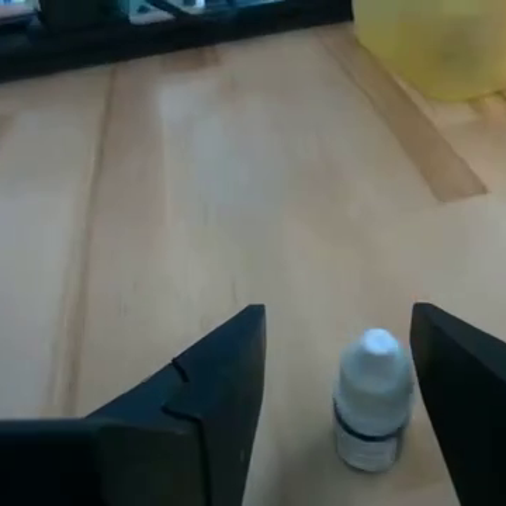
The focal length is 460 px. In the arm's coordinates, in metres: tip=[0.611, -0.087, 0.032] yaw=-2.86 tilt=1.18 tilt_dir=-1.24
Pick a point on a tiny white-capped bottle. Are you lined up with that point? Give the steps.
Tiny white-capped bottle: at (370, 401)
Going straight down, the gripper lands at: (358, 395)
Gap right in the image ≈ 0.002 m
Gap up in the image ≈ -0.019 m
Image right, in the arm's axes = (cos(yaw), sin(yaw)) = (cos(-2.86), sin(-2.86)) = (-0.961, -0.278)
Image up, in the arm's axes = (-sin(yaw), cos(yaw)) = (0.278, -0.961)
Move = gap right × image right + gap up × image up = 0.002 × (-0.961, -0.278) + (-0.019) × (0.278, -0.961) = (-0.007, 0.018) m
New position = tip + move = (0.611, -0.087) + (-0.007, 0.018) = (0.604, -0.069) m
Distance to move = √((-0.007)² + 0.018²) = 0.019 m
Lined up (within 0.02 m)? 0.019 < 0.02, so yes
